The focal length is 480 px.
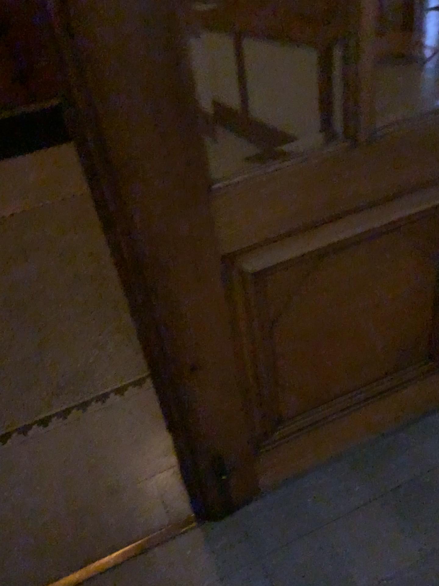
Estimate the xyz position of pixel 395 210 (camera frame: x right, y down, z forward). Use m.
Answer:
(0.43, -0.18, 1.17)

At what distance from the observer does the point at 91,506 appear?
63.2 inches

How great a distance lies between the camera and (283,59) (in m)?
3.39

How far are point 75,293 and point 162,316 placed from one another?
179 cm

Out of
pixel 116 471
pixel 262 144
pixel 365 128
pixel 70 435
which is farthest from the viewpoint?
pixel 262 144

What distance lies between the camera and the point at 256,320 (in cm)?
117

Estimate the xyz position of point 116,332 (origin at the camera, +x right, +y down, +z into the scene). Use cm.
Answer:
(-50, 22, 237)

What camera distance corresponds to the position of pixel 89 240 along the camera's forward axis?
127 inches

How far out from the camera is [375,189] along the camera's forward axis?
43.8 inches

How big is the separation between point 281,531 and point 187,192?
1076 millimetres

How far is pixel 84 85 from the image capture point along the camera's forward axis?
767 millimetres

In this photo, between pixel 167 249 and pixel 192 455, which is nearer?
pixel 167 249

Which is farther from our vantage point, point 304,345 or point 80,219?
point 80,219

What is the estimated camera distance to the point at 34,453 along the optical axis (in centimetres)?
183

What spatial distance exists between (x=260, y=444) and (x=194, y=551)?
1.24ft

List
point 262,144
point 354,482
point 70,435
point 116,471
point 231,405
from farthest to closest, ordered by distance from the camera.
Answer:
1. point 262,144
2. point 70,435
3. point 116,471
4. point 354,482
5. point 231,405

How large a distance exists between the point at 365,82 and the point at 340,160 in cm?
18

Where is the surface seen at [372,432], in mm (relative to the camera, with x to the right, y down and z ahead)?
(521, 493, 1633)

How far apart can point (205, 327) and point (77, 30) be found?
0.64 meters

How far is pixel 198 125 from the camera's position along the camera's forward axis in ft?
2.89

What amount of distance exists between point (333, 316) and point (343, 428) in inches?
18.6

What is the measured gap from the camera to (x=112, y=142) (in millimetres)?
828

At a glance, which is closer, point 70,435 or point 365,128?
point 365,128
